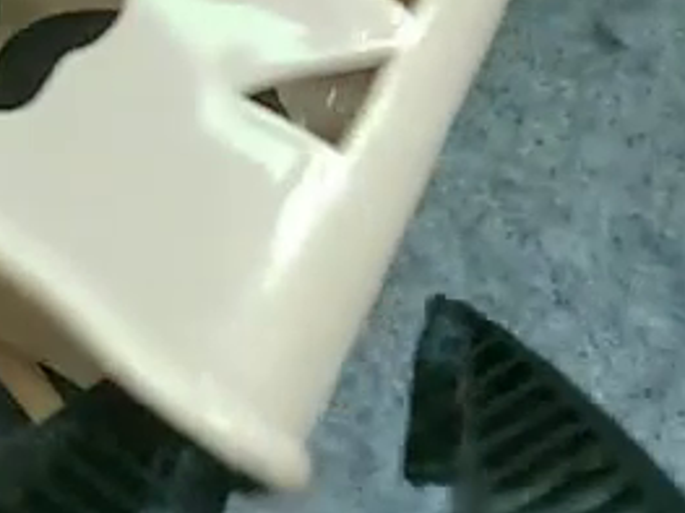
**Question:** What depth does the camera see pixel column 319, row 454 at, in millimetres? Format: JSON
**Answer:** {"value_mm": 179}

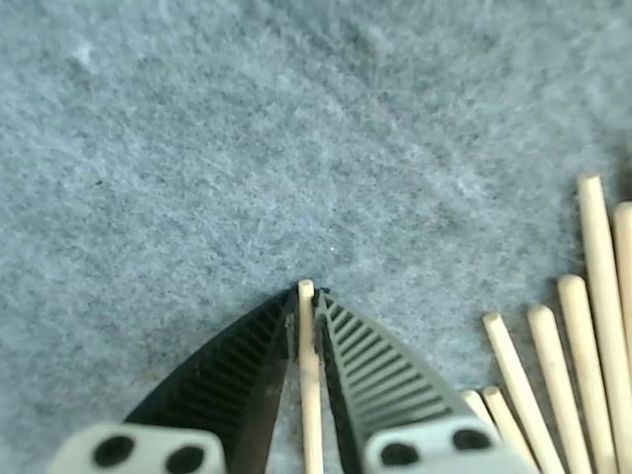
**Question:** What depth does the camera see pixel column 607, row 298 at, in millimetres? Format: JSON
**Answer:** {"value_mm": 109}

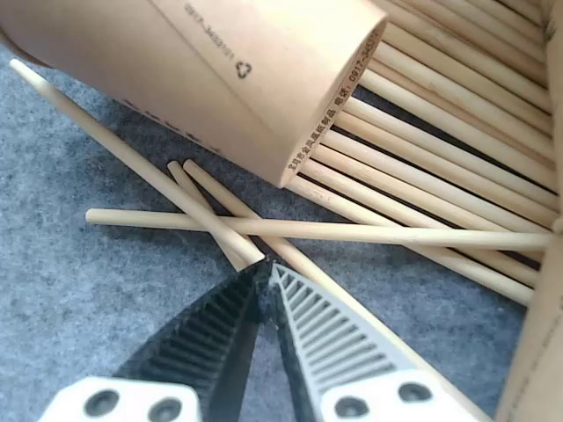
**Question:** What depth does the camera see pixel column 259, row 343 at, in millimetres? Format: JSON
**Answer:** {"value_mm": 136}

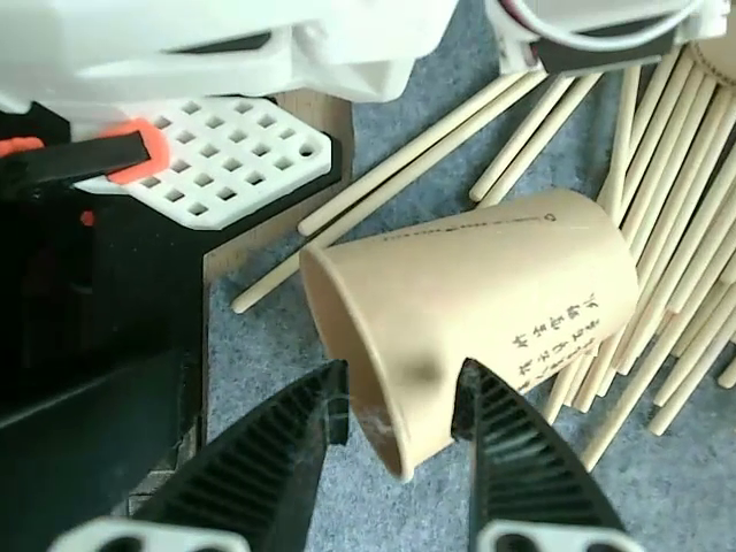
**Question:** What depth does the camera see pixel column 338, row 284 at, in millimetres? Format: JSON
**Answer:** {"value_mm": 131}

